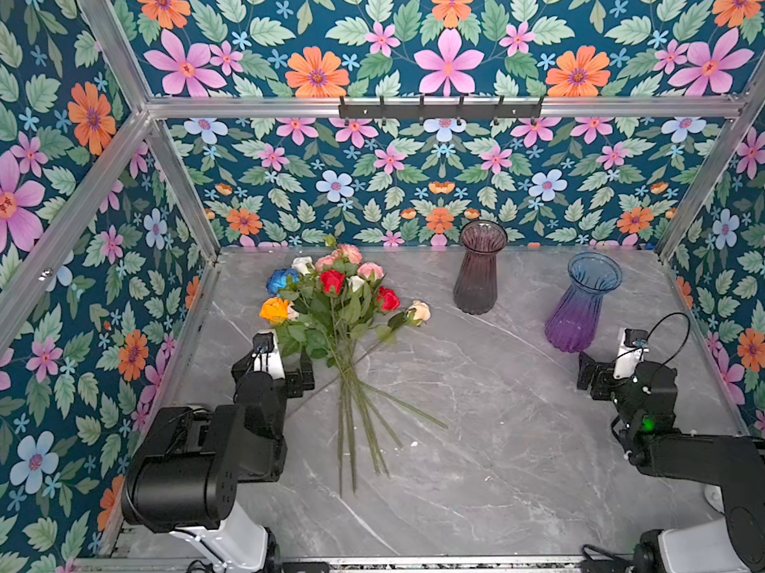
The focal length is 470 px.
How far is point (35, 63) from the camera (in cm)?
70.2
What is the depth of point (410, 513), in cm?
82.5
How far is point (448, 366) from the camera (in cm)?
100.9
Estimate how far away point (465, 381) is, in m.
0.992
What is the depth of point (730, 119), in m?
0.963
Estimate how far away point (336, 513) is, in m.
0.826
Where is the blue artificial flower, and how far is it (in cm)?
(277, 283), 103.7 cm
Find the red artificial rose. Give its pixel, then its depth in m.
(330, 279), 1.044 m
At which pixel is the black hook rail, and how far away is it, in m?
(502, 110), 0.919 m
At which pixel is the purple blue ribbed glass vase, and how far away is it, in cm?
(572, 325), 96.7 cm
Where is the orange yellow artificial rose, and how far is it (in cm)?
(275, 310), 104.9 cm
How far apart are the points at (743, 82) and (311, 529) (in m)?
1.158
